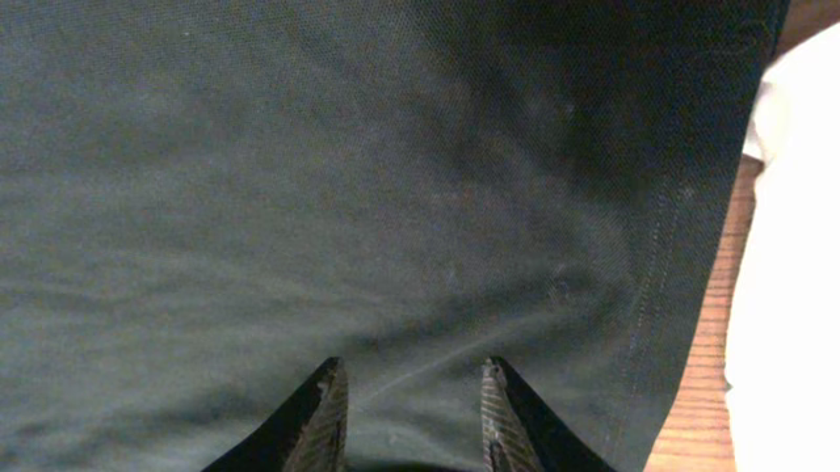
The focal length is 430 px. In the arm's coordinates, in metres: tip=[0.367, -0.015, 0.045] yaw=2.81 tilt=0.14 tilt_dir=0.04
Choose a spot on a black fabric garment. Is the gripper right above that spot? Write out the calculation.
Black fabric garment: at (400, 185)
Where the gripper would land: (438, 261)
Offset right in the picture ≈ -0.012 m
Offset up in the picture ≈ 0.026 m
Picture right, in the arm's axes = (cos(yaw), sin(yaw)) = (cos(2.81), sin(2.81)) = (-0.946, 0.326)
Picture up, in the arm's axes = (-sin(yaw), cos(yaw)) = (-0.326, -0.946)
Move = offset right × picture right + offset up × picture up = -0.012 × (-0.946, 0.326) + 0.026 × (-0.326, -0.946) = (0.003, -0.029) m
Goal = tip + move = (0.367, -0.015) + (0.003, -0.029) = (0.370, -0.044) m
Length of the move = √(0.003² + (-0.029)²) = 0.029 m
Lined up (within 0.02 m)? 0.029 ≥ 0.02, so no
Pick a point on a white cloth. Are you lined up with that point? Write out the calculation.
White cloth: at (782, 346)
Where the gripper would land: (438, 261)
Offset right in the picture ≈ 0.104 m
Offset up in the picture ≈ -0.013 m
Picture right, in the arm's axes = (cos(yaw), sin(yaw)) = (cos(2.81), sin(2.81)) = (-0.946, 0.326)
Picture up, in the arm's axes = (-sin(yaw), cos(yaw)) = (-0.326, -0.946)
Move = offset right × picture right + offset up × picture up = 0.104 × (-0.946, 0.326) + (-0.013) × (-0.326, -0.946) = (-0.094, 0.046) m
Goal = tip + move = (0.367, -0.015) + (-0.094, 0.046) = (0.273, 0.031) m
Length of the move = √((-0.094)² + 0.046²) = 0.105 m
Lined up (within 0.02 m)? 0.105 ≥ 0.02, so no
